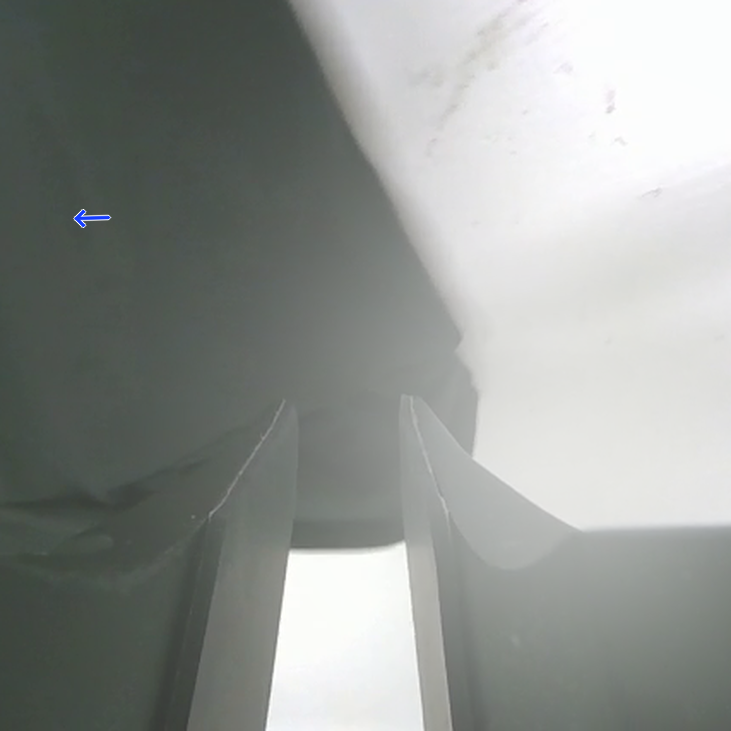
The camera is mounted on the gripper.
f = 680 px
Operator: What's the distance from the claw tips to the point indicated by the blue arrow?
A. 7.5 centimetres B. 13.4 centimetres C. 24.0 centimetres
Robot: B
